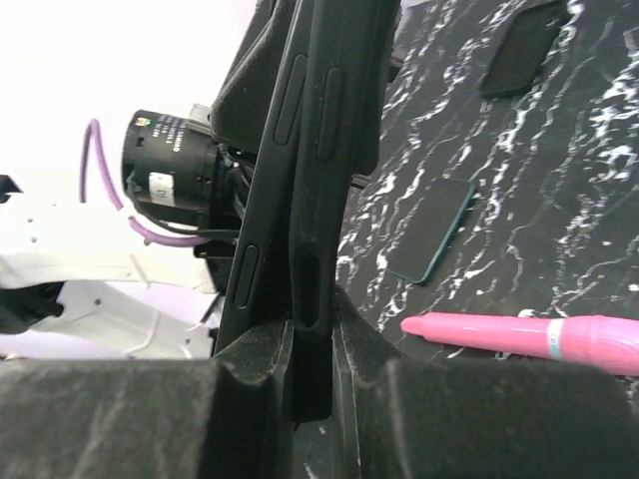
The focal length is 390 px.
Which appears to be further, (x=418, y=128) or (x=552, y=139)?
(x=418, y=128)

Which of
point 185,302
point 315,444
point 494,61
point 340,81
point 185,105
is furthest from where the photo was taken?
point 185,302

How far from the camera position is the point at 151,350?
468 millimetres

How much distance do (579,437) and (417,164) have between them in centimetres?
59.7

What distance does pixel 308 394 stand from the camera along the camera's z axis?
0.366ft

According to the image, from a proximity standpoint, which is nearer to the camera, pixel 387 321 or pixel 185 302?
pixel 387 321

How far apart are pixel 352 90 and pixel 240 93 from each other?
0.195ft

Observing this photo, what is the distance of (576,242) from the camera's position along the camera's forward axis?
378 millimetres

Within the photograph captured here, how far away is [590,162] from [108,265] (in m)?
0.476

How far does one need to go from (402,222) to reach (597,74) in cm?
28.5

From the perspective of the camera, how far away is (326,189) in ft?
0.302

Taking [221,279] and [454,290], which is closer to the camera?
[221,279]

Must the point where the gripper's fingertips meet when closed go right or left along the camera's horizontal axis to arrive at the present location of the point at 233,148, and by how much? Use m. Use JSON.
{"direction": "left", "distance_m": 0.035}

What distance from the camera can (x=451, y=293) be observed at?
452 mm

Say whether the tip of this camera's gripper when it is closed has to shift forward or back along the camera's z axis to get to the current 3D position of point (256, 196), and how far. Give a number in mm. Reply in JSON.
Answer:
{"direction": "back", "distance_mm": 46}

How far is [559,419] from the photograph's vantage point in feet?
0.102

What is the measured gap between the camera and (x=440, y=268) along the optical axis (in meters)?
0.480

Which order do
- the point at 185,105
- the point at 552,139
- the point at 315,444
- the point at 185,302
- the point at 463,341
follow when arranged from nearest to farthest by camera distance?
the point at 463,341
the point at 552,139
the point at 315,444
the point at 185,105
the point at 185,302

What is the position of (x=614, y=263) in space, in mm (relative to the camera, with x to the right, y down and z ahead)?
(264, 18, 347)

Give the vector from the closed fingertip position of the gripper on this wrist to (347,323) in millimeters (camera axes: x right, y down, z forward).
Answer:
(9, 2, -45)

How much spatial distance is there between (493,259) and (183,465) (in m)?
0.452

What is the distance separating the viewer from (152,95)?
683 millimetres

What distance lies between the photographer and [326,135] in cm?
8.8

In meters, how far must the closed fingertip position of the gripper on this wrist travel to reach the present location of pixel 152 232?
0.193

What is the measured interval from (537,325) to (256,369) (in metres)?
0.335

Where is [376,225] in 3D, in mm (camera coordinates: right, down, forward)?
(87, -28, 601)

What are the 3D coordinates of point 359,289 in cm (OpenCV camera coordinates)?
(5.7, 6.7, 56.5)
